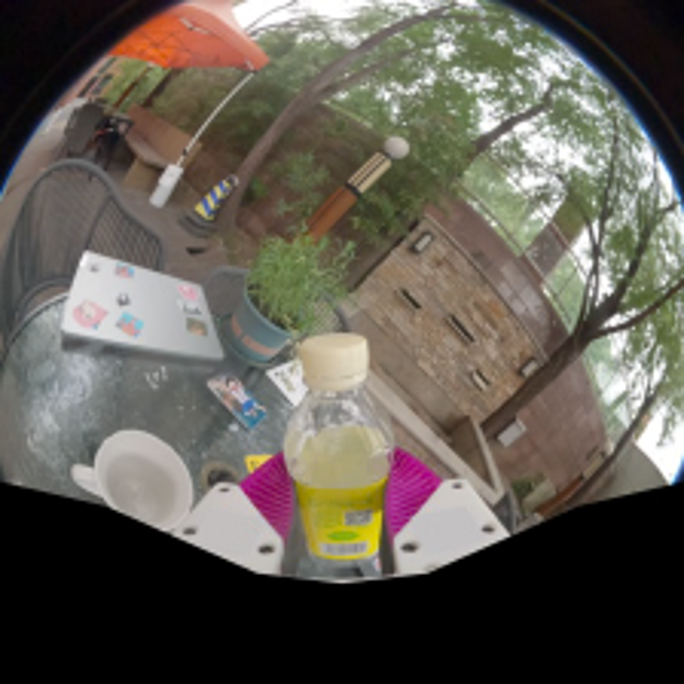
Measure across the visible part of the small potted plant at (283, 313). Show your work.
True span ≈ 25.4 cm
Edges: (267, 359), (312, 239)
Apparent span = √((312 − 267)² + (359 − 239)²) = 128 px
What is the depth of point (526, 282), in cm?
307.1
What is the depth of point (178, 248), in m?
2.077
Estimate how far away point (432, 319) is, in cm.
340.1
